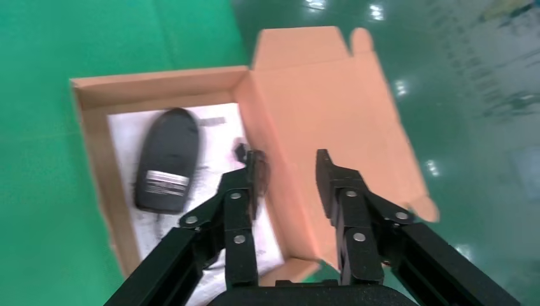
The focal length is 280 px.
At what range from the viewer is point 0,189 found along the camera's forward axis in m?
0.228

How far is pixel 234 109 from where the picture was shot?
334 mm

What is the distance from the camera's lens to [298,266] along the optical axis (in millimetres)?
298

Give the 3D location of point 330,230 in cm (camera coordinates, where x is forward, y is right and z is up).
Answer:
(30.0, 6.3, -8.0)

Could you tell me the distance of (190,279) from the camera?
0.096 meters

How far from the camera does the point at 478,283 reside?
2.98 inches

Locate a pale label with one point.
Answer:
[165,183]

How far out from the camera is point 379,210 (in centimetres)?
10.9

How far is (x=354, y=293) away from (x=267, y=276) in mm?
255

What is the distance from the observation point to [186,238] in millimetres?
96

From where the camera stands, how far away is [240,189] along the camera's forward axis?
0.399ft

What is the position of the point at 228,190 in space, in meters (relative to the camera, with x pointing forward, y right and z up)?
(0.121, -0.019, -0.015)
